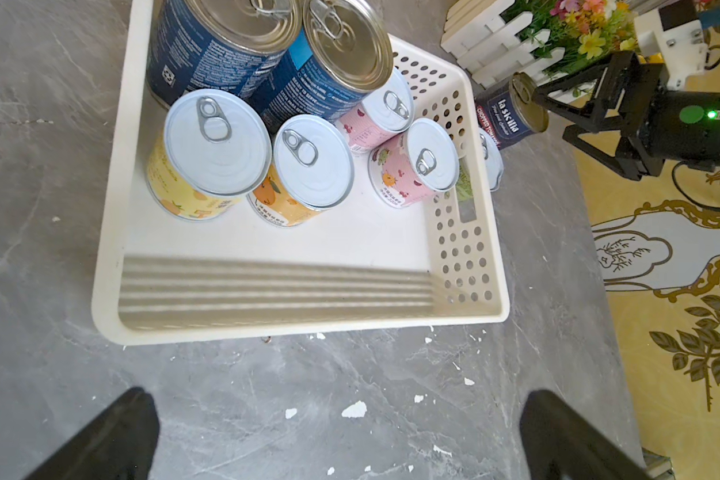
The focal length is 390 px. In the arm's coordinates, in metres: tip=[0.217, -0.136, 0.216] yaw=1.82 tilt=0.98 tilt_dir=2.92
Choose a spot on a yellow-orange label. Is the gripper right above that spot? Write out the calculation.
Yellow-orange label: pixel (193, 206)
Spot straight below the gripper: (155, 372)
Error right in the picture ≈ 0.003 m
Error up in the picture ≈ 0.101 m
Picture right, in the arm's axes = (cos(yaw), sin(yaw)) = (cos(1.82), sin(1.82)) = (-0.247, 0.969)
Picture up, in the arm's axes = (-sin(yaw), cos(yaw)) = (-0.969, -0.247)
Move = error right * picture right + error up * picture up = 0.003 * (-0.247, 0.969) + 0.101 * (-0.969, -0.247) = (-0.099, -0.022) m
New position = tip + move = (0.217, -0.136) + (-0.099, -0.022) = (0.118, -0.158) m
Length of the move = sqrt((-0.099)^2 + (-0.022)^2) = 0.101 m
Lined up (within 0.02 m)? 0.101 >= 0.02, so no
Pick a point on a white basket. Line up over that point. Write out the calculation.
White basket: pixel (373, 266)
Spot straight below the gripper: (155, 372)
Error right in the picture ≈ 0.195 m
Error up in the picture ≈ 0.088 m
Picture right, in the arm's axes = (cos(yaw), sin(yaw)) = (cos(1.82), sin(1.82)) = (-0.247, 0.969)
Picture up, in the arm's axes = (-sin(yaw), cos(yaw)) = (-0.969, -0.247)
Move = error right * picture right + error up * picture up = 0.195 * (-0.247, 0.969) + 0.088 * (-0.969, -0.247) = (-0.133, 0.167) m
New position = tip + move = (0.217, -0.136) + (-0.133, 0.167) = (0.084, 0.031) m
Length of the move = sqrt((-0.133)^2 + 0.167^2) = 0.213 m
Lined up before moving (within 0.02 m)? 0.213 >= 0.02, so no
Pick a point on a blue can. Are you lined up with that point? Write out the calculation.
Blue can: pixel (228, 19)
Spot straight below the gripper: (155, 372)
Error right in the picture ≈ -0.008 m, after correcting for the viewing angle (in raw pixels, the point is right of the landing spot)
Error up in the picture ≈ 0.193 m
Picture right, in the arm's axes = (cos(yaw), sin(yaw)) = (cos(1.82), sin(1.82)) = (-0.247, 0.969)
Picture up, in the arm's axes = (-sin(yaw), cos(yaw)) = (-0.969, -0.247)
Move = error right * picture right + error up * picture up = -0.008 * (-0.247, 0.969) + 0.193 * (-0.969, -0.247) = (-0.185, -0.055) m
New position = tip + move = (0.217, -0.136) + (-0.185, -0.055) = (0.032, -0.191) m
Length of the move = sqrt((-0.185)^2 + (-0.055)^2) = 0.193 m
Lined up (within 0.02 m)? 0.193 >= 0.02, so no
